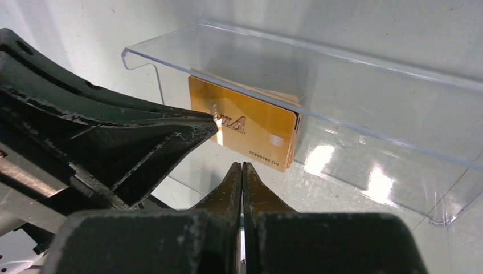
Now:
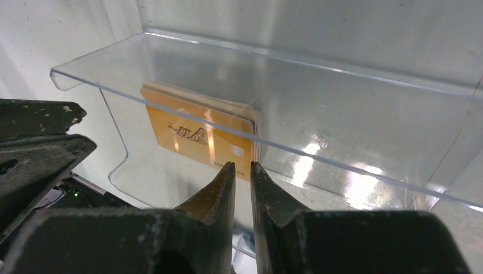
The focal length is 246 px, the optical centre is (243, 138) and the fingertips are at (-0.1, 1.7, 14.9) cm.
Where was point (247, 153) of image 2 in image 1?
[285, 143]
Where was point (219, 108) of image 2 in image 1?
[264, 98]
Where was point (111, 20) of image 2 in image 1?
[165, 11]
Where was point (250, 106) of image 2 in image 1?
[295, 97]
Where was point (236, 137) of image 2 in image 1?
[277, 127]
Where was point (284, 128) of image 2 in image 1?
[321, 122]
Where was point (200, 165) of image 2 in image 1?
[231, 154]
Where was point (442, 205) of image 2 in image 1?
[466, 214]
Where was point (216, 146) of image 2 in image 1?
[255, 135]
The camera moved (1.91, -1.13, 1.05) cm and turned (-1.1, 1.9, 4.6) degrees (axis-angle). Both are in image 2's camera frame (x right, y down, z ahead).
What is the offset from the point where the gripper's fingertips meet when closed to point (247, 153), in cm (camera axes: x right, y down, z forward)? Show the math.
Match in image 1: (285, 143)
Lens distortion: small
Without the rotation = (285, 143) rotated by (1.1, -1.9, -4.6) degrees = (277, 135)
Shift in x = 277 − 247 = 30 px
Pixels from centre = 277 − 243 = 34 px
Depth = (focal length × move right − pixels from centre × move ahead) / shift = (246 × 1.91 − 34 × 1.05) / 30 = (469.86 − 35.7) / 30 = 434.16 / 30 = 14.5 cm
Right of the camera = (x − centre x) × depth / focal length = (247 − 243) × 14.5 / 246 = 0.2 cm
Down from the camera = (y − centre y) × depth / focal length = (153 − 138) × 14.5 / 246 = 0.9 cm
From the fingertips = (right, down, depth) − fingertips = (0.2, 0.9, 14.5) − (-0.1, 1.7, 14.9) = (0.3, -0.8, -0.4) cm
Would the fingertips close on that exact spot? yes
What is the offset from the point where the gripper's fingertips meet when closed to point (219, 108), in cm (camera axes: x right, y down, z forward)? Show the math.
Match in image 1: (264, 98)
Lens distortion: small
Without the rotation = (264, 98) rotated by (1.1, -1.9, -4.6) degrees = (252, 92)
Shift in x = 252 − 219 = 33 px
Pixels from centre = 252 − 243 = 9 px
Depth = (focal length × move right − pixels from centre × move ahead) / shift = (246 × 1.91 − 9 × 1.05) / 33 = (469.86 − 9.45) / 33 = 460.41 / 33 = 14.0 cm
Right of the camera = (x − centre x) × depth / focal length = (219 − 243) × 14.0 / 246 = -1.4 cm
Down from the camera = (y − centre y) × depth / focal length = (108 − 138) × 14.0 / 246 = -1.7 cm
From the fingertips = (right, down, depth) − fingertips = (-1.4, -1.7, 14.0) − (-0.1, 1.7, 14.9) = (-1.3, -3.4, -0.9) cm
Would the fingertips close on that exact spot? no
